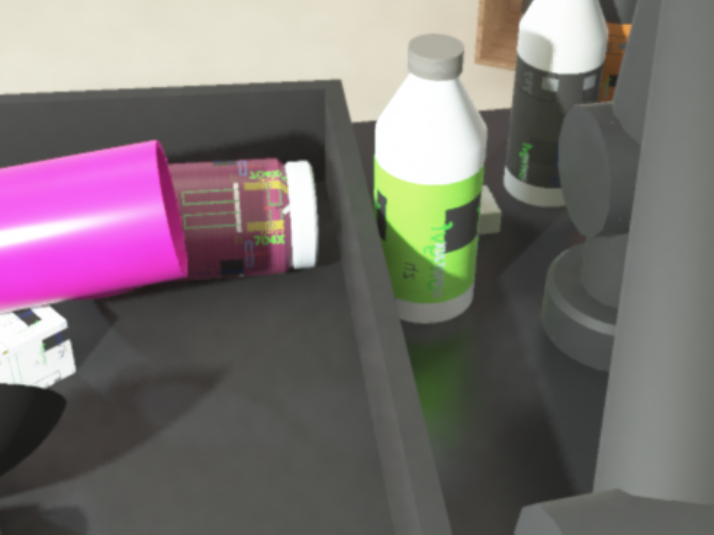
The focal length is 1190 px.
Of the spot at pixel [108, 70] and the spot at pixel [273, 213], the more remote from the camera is the spot at pixel [108, 70].
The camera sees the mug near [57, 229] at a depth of 59.2 centimeters.
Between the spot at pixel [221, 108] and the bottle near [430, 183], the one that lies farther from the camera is the spot at pixel [221, 108].
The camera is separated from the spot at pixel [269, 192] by 70.2 centimeters.
